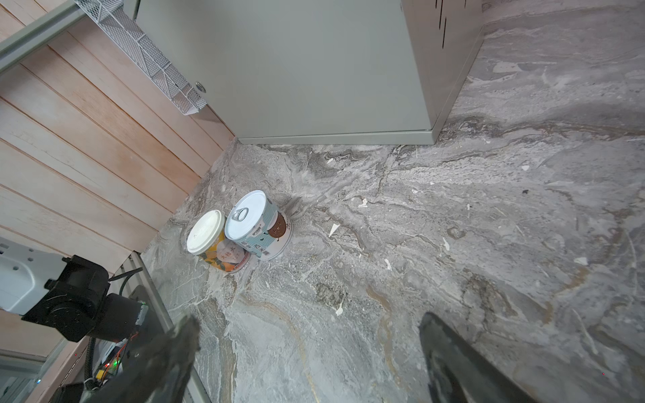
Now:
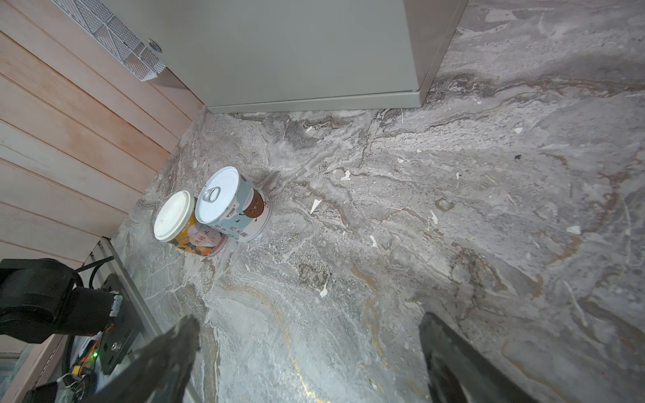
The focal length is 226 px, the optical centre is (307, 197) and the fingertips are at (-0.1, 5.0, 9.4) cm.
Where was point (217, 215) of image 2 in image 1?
[244, 233]
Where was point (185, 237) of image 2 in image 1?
[214, 252]
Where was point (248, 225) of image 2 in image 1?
[271, 244]
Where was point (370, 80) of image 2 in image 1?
[386, 120]
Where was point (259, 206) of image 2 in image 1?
[281, 227]
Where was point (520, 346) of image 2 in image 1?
[531, 371]
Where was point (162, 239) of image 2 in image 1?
[194, 252]
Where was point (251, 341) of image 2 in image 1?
[268, 355]
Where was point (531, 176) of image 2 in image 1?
[538, 210]
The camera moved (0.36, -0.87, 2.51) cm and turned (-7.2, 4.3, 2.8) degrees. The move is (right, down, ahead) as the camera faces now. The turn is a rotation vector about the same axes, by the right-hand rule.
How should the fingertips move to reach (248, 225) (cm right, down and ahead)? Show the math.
In image 1: (271, 244)
Lens distortion: small
With the camera's turn undone = (271, 244) rotated by (7.2, -4.3, -2.8) degrees = (256, 218)
Parallax in x = 256 - 248 = 8 px, too small to triangulate
Depth by eye ≈ 28.1 cm
Right of the camera ≈ -7.3 cm
Down from the camera ≈ 3.2 cm
Offset = (right, down, depth) - fingertips = (-7.3, 3.2, 28.1) - (-0.1, 5.0, 9.4) = (-7.2, -1.8, 18.7) cm
Would the fingertips close on that exact spot? no
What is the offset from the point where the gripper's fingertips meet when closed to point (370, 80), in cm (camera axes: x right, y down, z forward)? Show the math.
In image 1: (386, 120)
Lens distortion: small
With the camera's turn undone = (386, 120) rotated by (7.2, -4.3, -2.8) degrees = (366, 85)
Parallax in y = 85 - 80 = 5 px, too small to triangulate
Depth by eye ≈ 26.0 cm
Right of the camera ≈ 7.3 cm
Down from the camera ≈ -12.7 cm
Offset = (right, down, depth) - fingertips = (7.3, -12.7, 26.0) - (-0.1, 5.0, 9.4) = (7.4, -17.7, 16.6) cm
Would the fingertips close on that exact spot? no
